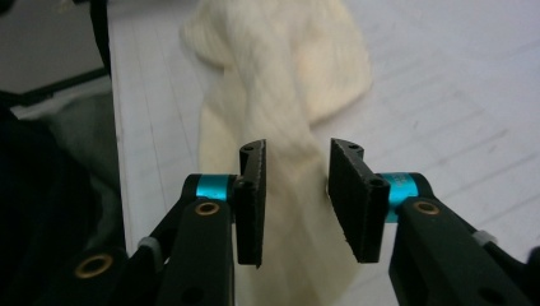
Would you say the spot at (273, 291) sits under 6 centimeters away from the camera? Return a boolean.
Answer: false
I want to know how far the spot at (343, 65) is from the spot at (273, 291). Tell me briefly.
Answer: I get 16.7 centimeters.
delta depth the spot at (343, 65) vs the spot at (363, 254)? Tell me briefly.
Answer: Something like 13.5 centimeters.
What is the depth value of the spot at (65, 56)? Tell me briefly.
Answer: 147.6 centimeters from the camera.
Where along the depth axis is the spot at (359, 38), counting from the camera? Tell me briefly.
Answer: Somewhere near 23.3 centimeters.
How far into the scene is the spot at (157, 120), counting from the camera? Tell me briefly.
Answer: The spot at (157, 120) sits about 21.8 centimeters away.
